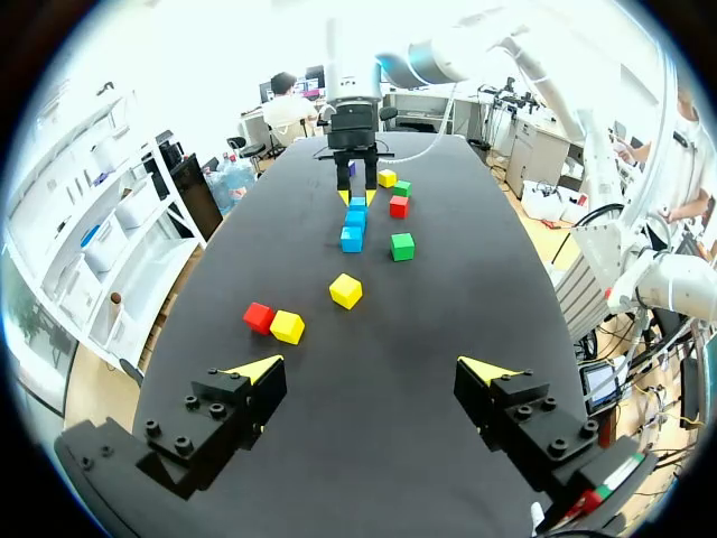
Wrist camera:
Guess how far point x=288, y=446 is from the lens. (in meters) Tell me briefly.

Roughly 0.20 meters.

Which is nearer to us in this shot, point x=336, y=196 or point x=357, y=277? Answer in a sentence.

Point x=357, y=277 is in front.

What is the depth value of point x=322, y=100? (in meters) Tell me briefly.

2.05 meters or so.

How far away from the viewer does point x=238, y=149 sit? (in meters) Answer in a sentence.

Point x=238, y=149 sits about 1.92 meters away.

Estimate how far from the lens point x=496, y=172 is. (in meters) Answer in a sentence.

I'd estimate 2.17 meters.

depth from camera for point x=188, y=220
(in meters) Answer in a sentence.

The camera is 1.34 meters from point x=188, y=220.

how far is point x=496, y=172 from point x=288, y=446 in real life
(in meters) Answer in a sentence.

My estimate is 2.82 meters.

